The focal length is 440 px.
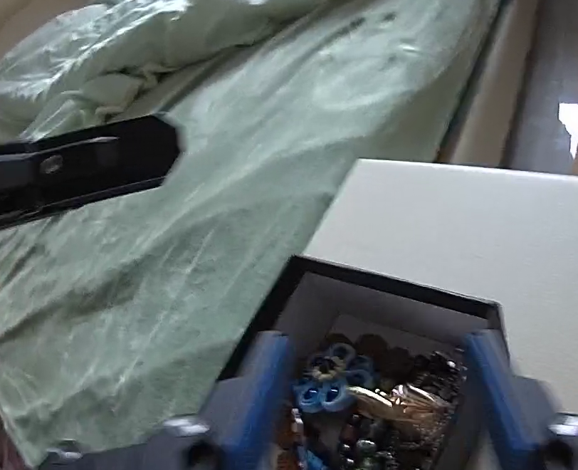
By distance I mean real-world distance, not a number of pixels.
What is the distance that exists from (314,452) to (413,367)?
0.06m

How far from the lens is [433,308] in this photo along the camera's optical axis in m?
0.17

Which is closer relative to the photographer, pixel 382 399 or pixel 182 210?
pixel 382 399

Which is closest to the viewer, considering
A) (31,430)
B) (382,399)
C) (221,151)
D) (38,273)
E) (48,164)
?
(48,164)

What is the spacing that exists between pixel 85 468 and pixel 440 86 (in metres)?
0.47

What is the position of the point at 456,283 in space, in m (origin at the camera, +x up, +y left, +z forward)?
(-0.026, -0.089, 0.221)

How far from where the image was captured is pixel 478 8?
53.3 cm

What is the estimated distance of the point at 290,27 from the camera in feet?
1.89

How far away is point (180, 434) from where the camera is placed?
7.8 cm

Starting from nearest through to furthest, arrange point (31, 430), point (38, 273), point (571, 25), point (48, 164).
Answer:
point (48, 164), point (31, 430), point (38, 273), point (571, 25)

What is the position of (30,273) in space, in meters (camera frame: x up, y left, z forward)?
(-0.051, 0.352, 0.515)

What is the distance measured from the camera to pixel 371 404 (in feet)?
0.56

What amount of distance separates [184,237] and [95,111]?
0.55m

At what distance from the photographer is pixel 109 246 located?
0.43 m

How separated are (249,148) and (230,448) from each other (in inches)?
14.09

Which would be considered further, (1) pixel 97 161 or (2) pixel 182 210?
(2) pixel 182 210

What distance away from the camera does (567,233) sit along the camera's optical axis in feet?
0.66

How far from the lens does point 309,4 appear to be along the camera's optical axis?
57.7 centimetres

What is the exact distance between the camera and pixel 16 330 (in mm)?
451

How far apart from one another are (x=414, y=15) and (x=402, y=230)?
339 mm

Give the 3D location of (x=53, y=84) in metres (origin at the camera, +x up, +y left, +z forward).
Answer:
(0.344, 0.575, 0.891)

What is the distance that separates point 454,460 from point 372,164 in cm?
21.9

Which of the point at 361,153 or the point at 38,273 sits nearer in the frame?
the point at 361,153
